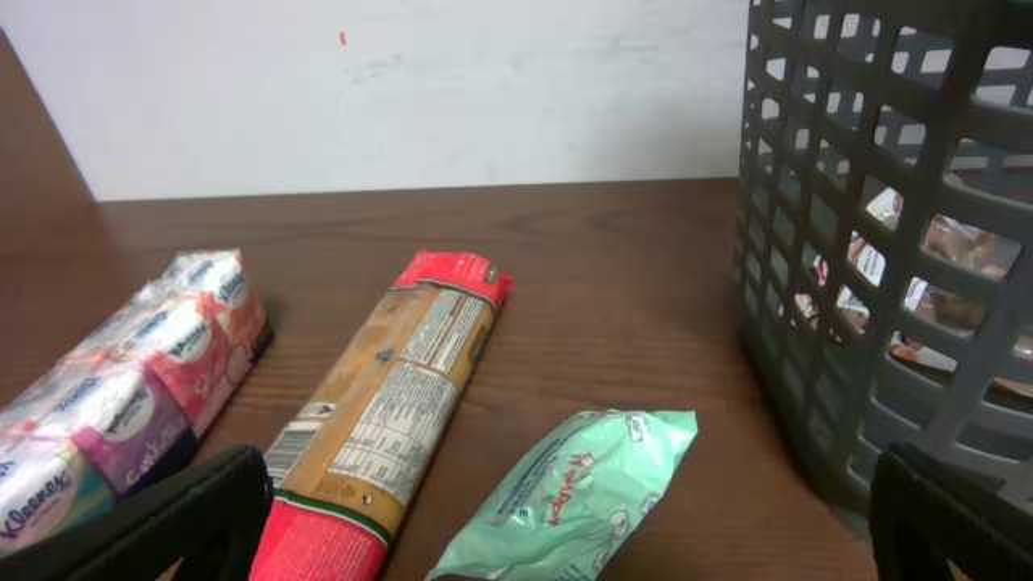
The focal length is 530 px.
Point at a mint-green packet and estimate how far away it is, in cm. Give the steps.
Position in the image: (578, 493)
Edge pixels: (520, 462), (619, 544)
Apparent size = √((619 - 520)² + (544 - 462)²) = 129 px
Actual size ≈ 5.5 cm
Distance from the camera = focal length × actual size / apparent size = 530 × 5.5 / 129 = 22.6 cm
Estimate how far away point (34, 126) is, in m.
0.569
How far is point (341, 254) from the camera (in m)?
0.502
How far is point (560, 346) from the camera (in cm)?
37.5
